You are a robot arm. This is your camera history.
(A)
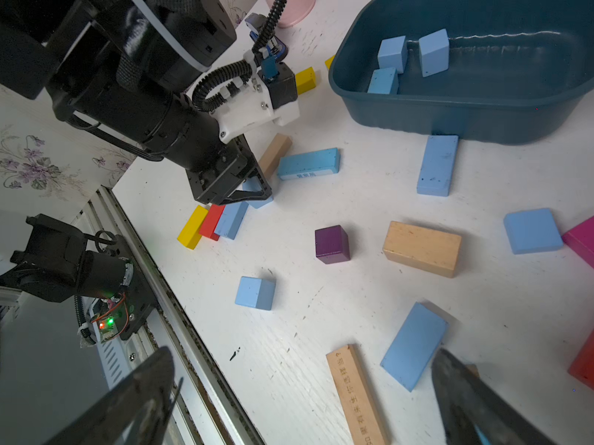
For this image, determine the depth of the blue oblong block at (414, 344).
20.6 centimeters.
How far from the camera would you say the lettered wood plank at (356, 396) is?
21.2 centimeters.
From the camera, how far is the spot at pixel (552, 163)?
22.1 centimeters.
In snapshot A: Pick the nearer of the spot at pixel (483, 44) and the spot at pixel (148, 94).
The spot at pixel (148, 94).
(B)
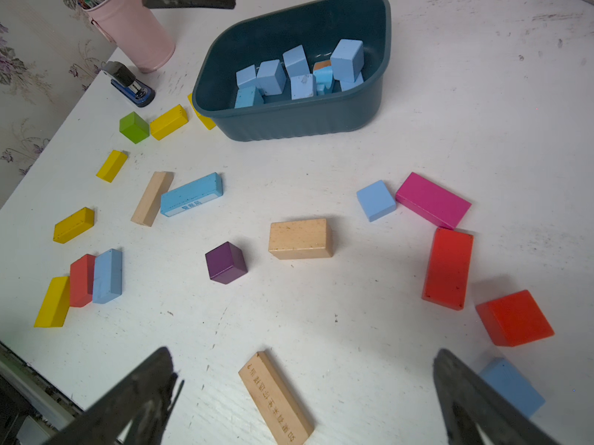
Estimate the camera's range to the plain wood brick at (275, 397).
21.4 centimeters.
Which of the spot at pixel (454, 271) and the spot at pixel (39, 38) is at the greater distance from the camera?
The spot at pixel (39, 38).
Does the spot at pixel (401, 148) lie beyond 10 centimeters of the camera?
Yep.
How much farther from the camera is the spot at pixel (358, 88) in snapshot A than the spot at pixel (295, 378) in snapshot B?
11.9 centimeters.
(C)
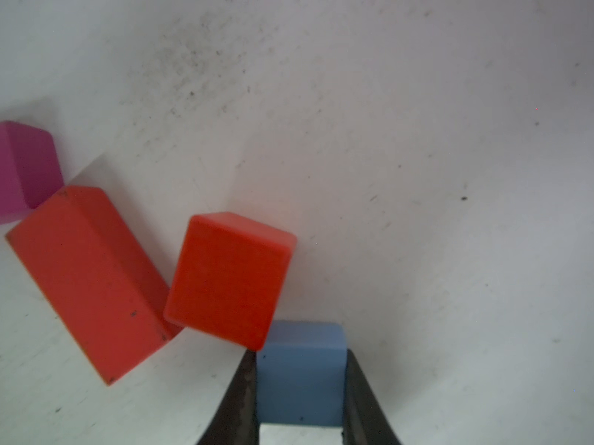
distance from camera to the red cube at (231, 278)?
7.4 centimeters.
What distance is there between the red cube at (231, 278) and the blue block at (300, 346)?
3.0 centimeters.
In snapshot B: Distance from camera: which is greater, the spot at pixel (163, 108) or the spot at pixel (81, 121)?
The spot at pixel (81, 121).
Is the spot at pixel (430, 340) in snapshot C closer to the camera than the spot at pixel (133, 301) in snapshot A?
Yep.
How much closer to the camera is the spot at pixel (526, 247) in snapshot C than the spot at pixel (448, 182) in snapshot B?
15.9 centimeters.
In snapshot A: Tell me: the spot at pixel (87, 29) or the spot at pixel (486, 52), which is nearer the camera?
The spot at pixel (87, 29).
